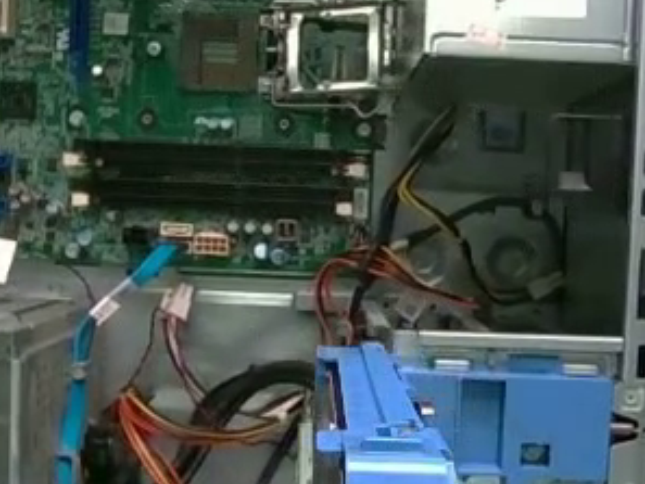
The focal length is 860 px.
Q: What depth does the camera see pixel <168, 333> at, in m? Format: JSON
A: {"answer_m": 0.463}
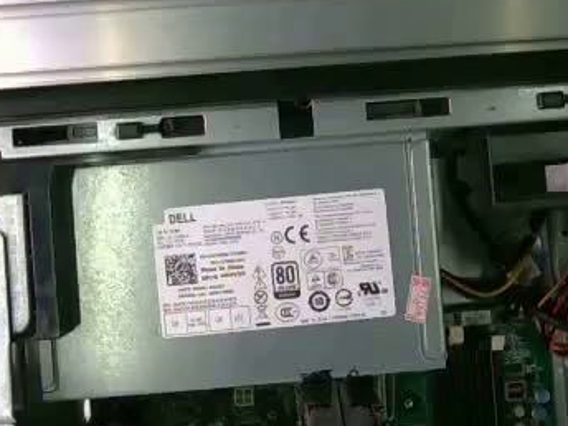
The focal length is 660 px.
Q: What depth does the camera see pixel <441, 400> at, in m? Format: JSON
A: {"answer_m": 0.357}
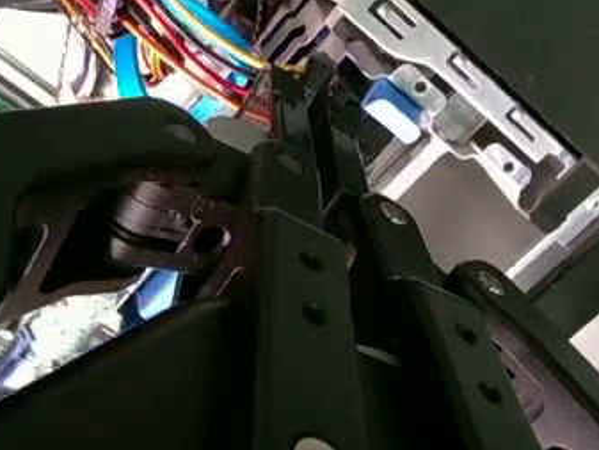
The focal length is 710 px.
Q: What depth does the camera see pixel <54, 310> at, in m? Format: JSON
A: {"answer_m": 0.378}
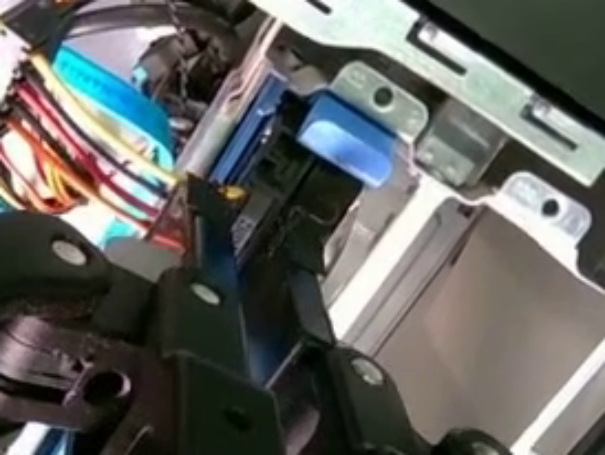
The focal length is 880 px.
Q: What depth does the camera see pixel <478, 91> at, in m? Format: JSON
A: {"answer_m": 0.147}
